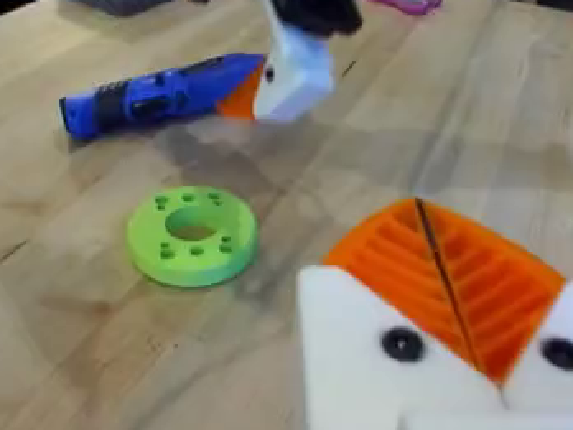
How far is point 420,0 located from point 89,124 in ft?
1.76

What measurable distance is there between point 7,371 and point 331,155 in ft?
1.02

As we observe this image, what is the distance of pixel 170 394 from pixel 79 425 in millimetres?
49

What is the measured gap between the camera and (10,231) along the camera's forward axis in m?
0.42

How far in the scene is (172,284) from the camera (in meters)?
0.39

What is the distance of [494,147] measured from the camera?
0.56 metres

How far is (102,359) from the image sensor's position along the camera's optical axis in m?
0.35

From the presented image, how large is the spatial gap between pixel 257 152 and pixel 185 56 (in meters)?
0.20

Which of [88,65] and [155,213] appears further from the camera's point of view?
[88,65]

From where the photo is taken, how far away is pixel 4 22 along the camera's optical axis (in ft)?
2.33

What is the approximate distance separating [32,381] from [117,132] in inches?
10.34

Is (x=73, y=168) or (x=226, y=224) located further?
(x=73, y=168)

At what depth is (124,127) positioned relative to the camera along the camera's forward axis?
54.2cm

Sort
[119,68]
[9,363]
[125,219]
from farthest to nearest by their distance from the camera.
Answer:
[119,68] > [125,219] > [9,363]

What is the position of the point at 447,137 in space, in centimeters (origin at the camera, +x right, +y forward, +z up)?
(15.2, 56.9, 7.3)

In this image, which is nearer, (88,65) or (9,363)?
(9,363)

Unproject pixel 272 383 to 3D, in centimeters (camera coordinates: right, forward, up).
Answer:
(-0.8, 34.3, -9.5)

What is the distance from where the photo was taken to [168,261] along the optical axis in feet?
1.29

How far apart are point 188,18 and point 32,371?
1.751ft

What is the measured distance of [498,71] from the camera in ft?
2.26

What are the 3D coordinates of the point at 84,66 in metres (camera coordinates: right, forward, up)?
(-0.216, 0.633, 0.159)

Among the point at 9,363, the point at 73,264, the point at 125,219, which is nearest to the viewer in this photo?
the point at 9,363

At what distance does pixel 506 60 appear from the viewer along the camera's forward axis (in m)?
0.72
